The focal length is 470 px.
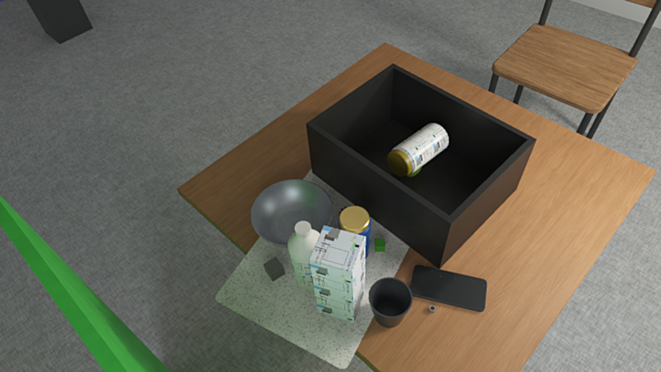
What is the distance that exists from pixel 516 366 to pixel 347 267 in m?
0.384

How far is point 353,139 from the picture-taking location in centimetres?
122.0

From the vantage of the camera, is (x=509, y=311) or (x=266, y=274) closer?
(x=509, y=311)

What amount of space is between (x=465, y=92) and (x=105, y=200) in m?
1.650

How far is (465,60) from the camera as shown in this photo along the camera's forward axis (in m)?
2.642

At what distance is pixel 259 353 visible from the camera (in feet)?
5.406

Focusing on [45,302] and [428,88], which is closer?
[428,88]

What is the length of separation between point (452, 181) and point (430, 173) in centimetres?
5.8

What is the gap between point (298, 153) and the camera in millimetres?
1237

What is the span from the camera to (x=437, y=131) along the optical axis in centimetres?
106.8

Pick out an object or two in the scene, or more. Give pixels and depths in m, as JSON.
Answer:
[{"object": "phone", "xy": [448, 288], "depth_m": 0.961}, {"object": "cube", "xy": [274, 269], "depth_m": 0.982}, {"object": "bottle", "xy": [302, 252], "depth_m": 0.882}, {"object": "jar", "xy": [417, 150], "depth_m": 1.027}]

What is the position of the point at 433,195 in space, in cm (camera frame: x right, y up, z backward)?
(24.6, -2.4, -111.8)

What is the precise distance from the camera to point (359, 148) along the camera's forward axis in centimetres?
123.0

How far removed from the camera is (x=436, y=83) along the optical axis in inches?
54.73

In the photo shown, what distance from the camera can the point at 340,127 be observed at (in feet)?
3.753

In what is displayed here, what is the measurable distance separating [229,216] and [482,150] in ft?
2.049

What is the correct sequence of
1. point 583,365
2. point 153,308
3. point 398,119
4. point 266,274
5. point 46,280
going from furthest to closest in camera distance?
point 153,308 → point 583,365 → point 398,119 → point 266,274 → point 46,280

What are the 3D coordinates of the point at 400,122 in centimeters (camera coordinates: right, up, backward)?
(19.3, 17.3, -127.8)
